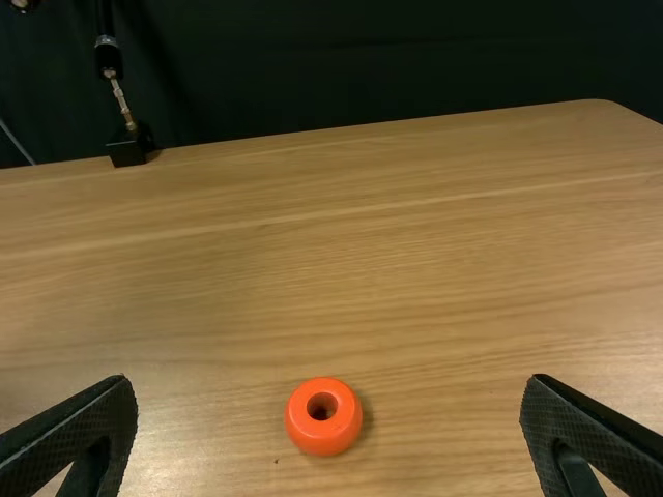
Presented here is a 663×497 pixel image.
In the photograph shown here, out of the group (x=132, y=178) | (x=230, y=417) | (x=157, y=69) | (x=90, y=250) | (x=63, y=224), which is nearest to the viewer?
(x=230, y=417)

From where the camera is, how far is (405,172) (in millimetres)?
468

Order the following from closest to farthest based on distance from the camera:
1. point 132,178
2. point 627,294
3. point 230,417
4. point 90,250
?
point 230,417
point 627,294
point 90,250
point 132,178

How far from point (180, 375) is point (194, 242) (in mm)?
158

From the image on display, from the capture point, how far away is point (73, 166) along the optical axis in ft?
1.899

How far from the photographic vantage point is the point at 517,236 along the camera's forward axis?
0.357m

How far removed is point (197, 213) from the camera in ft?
1.440

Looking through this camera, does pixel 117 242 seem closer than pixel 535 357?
No

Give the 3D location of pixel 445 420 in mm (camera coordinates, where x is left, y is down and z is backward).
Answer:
(-70, 99, -231)

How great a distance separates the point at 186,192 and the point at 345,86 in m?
0.325

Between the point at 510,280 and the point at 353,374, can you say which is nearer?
the point at 353,374

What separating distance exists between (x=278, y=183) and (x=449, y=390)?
0.312 meters

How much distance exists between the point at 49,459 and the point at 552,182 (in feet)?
1.534

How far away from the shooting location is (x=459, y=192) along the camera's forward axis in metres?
0.423

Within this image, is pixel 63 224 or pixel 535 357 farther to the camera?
pixel 63 224

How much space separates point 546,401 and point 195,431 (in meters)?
0.214

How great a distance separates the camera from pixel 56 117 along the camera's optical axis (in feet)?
2.143

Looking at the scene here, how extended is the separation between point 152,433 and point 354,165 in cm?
36.1

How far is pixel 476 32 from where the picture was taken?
23.67 inches

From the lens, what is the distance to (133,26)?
0.599 metres

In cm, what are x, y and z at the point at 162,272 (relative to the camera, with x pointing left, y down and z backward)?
(14.7, 2.1, -36.4)

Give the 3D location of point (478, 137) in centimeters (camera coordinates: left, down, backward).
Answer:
(-20.1, -14.9, -52.7)

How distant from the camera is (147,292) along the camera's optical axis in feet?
1.131
